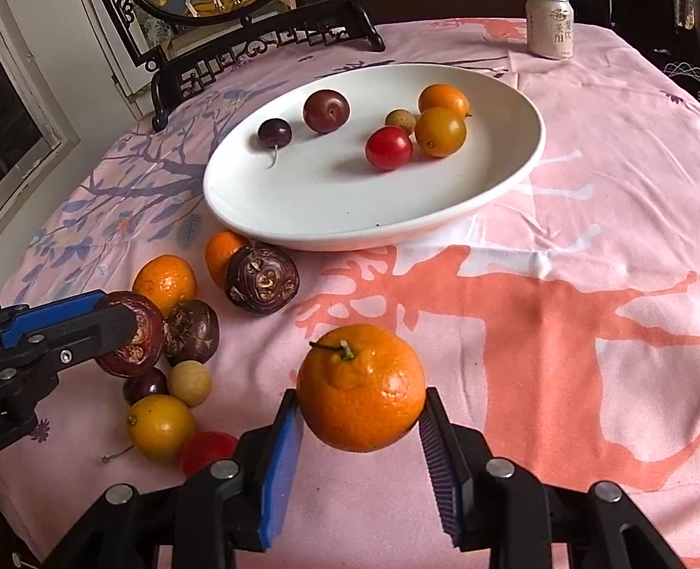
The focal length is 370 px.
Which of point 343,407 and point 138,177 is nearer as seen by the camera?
point 343,407

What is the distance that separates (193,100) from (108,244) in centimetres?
35.9

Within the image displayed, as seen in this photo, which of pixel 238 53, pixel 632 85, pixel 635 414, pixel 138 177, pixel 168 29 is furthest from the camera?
pixel 168 29

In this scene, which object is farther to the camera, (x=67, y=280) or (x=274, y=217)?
(x=67, y=280)

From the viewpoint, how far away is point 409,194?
0.23 metres

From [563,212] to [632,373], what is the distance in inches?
4.36

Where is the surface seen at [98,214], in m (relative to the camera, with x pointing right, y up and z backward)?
(-0.316, 0.092, -0.383)

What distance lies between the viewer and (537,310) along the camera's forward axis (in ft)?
0.54

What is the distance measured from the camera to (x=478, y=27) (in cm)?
49.4

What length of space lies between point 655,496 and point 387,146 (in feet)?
0.82

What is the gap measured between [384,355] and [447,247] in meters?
0.12

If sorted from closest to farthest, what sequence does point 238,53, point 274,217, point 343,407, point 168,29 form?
point 343,407, point 274,217, point 238,53, point 168,29

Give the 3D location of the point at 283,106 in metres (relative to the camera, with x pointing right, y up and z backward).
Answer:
(-0.066, 0.174, -0.329)

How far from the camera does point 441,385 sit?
0.515 ft

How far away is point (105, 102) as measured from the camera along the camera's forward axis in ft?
3.68

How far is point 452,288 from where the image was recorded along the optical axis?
0.620ft

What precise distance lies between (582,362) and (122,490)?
0.575 feet

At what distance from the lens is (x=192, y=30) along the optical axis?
1.15 metres

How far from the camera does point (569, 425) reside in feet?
0.42

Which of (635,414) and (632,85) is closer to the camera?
(635,414)

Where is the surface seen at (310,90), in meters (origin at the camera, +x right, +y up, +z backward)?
(-0.041, 0.196, -0.336)

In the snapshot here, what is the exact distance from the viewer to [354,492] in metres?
0.14

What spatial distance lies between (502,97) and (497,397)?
23.9cm
